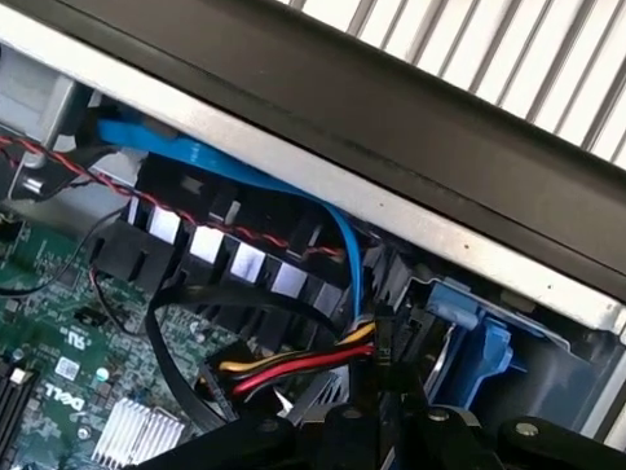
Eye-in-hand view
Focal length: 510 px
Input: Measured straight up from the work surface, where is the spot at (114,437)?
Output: 2.8 centimetres
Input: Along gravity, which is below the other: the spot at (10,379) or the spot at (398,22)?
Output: The spot at (398,22)
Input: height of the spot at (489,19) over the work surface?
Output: 0.0 centimetres
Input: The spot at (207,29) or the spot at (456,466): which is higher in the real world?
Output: The spot at (456,466)
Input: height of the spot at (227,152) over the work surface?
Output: 17.6 centimetres
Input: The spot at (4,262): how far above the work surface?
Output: 2.6 centimetres
